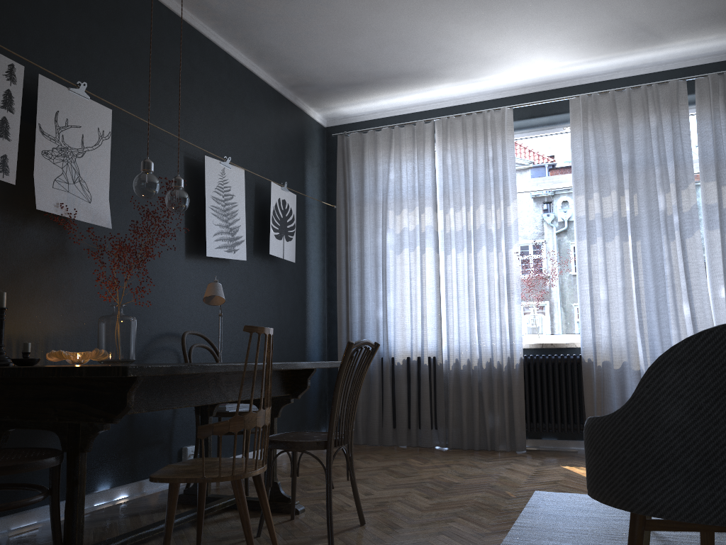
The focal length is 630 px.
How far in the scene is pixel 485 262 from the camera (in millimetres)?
5151

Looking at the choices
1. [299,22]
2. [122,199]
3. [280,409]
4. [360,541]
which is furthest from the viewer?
[299,22]

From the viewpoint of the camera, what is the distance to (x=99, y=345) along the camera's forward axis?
3.00m

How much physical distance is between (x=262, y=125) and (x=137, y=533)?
3.33 meters

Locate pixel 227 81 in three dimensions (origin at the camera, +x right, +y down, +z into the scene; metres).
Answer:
(-0.98, -1.45, 4.53)

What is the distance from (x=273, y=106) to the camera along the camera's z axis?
5.14 metres

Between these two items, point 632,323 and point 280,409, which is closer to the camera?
point 280,409

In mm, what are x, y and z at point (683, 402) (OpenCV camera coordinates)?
(736, 276, 1443)

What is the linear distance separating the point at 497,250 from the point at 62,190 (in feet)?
10.7

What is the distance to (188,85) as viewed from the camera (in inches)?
162

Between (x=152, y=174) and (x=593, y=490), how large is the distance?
2087mm

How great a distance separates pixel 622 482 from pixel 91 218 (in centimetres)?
267

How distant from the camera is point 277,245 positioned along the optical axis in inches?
191

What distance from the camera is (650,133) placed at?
4722mm

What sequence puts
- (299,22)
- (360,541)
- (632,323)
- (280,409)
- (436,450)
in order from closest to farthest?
(360,541) < (280,409) < (299,22) < (632,323) < (436,450)

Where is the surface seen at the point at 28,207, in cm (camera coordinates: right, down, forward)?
(-156, -35, 293)

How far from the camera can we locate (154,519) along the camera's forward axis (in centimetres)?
294

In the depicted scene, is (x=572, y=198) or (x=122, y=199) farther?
(x=572, y=198)

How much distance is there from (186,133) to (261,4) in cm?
96

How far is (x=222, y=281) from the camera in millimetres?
4343

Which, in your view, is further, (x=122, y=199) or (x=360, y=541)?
(x=122, y=199)

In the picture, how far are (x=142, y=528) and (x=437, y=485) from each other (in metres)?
1.73

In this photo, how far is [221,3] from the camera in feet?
13.2
